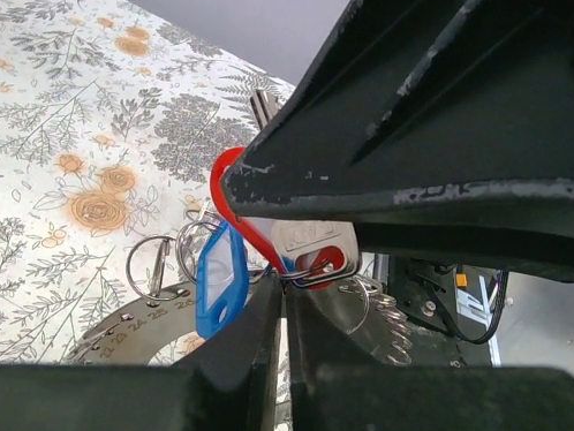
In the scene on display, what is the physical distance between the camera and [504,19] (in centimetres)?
7.6

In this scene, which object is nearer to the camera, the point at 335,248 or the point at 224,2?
the point at 335,248

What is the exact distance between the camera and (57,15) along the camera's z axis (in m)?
0.528

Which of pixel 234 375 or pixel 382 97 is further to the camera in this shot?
pixel 382 97

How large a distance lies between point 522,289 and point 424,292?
0.162 m

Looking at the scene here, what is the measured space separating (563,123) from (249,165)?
0.213 ft

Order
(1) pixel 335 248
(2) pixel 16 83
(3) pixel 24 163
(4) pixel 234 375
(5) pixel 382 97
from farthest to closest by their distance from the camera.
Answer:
(2) pixel 16 83 → (3) pixel 24 163 → (1) pixel 335 248 → (5) pixel 382 97 → (4) pixel 234 375

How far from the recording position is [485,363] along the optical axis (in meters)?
0.390

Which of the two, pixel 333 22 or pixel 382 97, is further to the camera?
pixel 333 22

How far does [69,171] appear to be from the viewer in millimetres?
366

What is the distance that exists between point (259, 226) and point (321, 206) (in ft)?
0.121

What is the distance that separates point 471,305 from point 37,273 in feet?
1.269

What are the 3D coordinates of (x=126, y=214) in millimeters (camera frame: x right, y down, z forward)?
(-128, 0, 357)

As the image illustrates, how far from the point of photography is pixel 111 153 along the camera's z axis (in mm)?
399

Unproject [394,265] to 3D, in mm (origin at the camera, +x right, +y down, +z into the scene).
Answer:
(104, 48, 429)

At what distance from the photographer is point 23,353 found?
0.834 feet

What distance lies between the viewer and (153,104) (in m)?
0.479

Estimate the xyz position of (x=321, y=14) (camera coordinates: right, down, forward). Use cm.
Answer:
(4.9, -28.6, 64.2)

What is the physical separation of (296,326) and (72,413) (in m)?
0.069

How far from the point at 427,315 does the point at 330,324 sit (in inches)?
12.86

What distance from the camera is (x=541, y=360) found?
16.83 inches

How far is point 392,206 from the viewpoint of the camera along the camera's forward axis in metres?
0.082

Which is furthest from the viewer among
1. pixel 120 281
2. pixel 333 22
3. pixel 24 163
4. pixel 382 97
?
pixel 333 22
